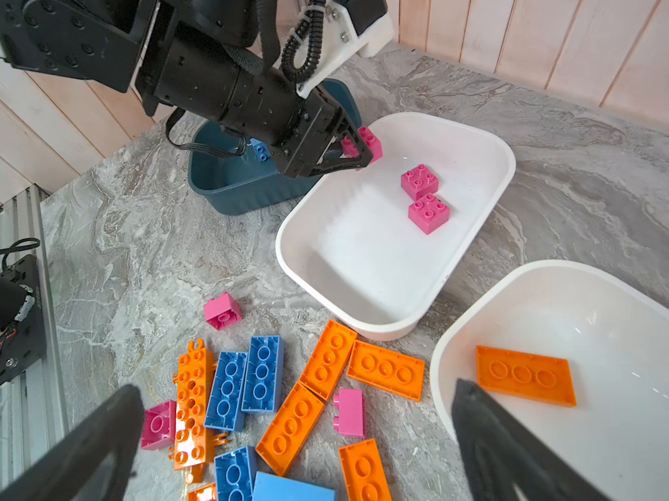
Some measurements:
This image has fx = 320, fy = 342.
Suppose the orange lego @ (529, 375) is to be moved into the orange brick @ (323, 370)'s column of the photo. Is the needed shift toward the left?

Yes.

A lid slides in horizontally and hides the orange brick @ (323, 370) only after hiding the orange lego @ (529, 375). From which side of the image does it enter: right or left?

Right.

